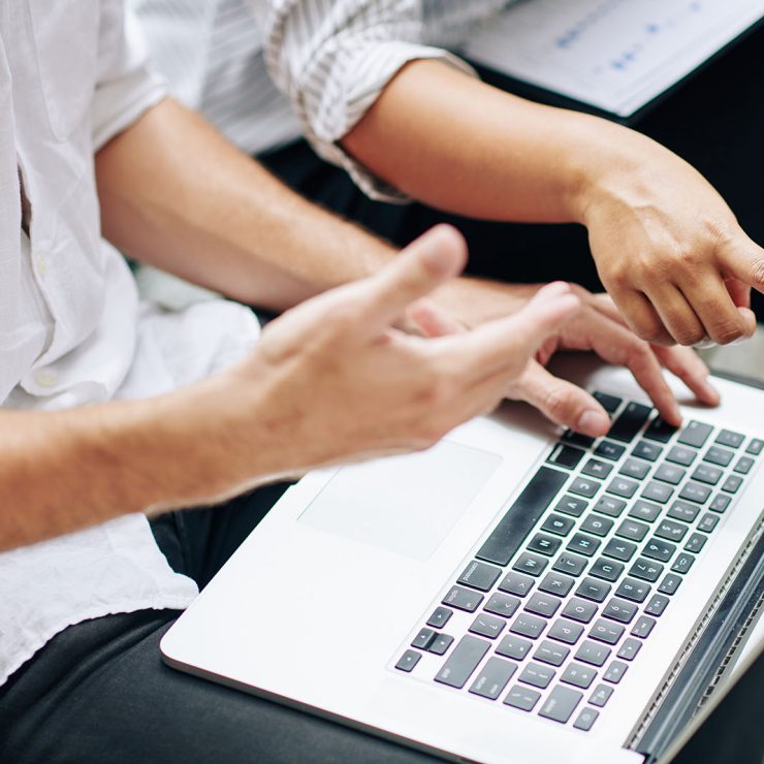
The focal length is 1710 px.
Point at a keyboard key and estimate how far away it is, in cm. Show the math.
Location: (521, 516)
Edges: (487, 562), (556, 470)
Size in the image = sqrt((556 - 487)^2 + (562 - 470)^2) = 115 px
Actual size ≈ 7.4 cm
Depth = focal length * actual size / size in the image = 1710 * 7.4 / 115 = 110.0 cm
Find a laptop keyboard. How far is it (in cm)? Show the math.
Location: (584, 563)
Edges: (470, 693), (708, 426)
Size in the image = sqrt((708 - 470)^2 + (693 - 426)^2) = 358 px
Actual size ≈ 22.3 cm
Depth = focal length * actual size / size in the image = 1710 * 22.3 / 358 = 106.5 cm
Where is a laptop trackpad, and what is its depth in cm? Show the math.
Location: (404, 499)
Edges: (303, 521), (499, 464)
Size in the image = sqrt((499 - 303)^2 + (521 - 464)^2) = 204 px
Actual size ≈ 13.4 cm
Depth = focal length * actual size / size in the image = 1710 * 13.4 / 204 = 112.3 cm
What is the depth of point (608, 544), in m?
1.083
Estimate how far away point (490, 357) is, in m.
0.869
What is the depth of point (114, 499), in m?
0.899
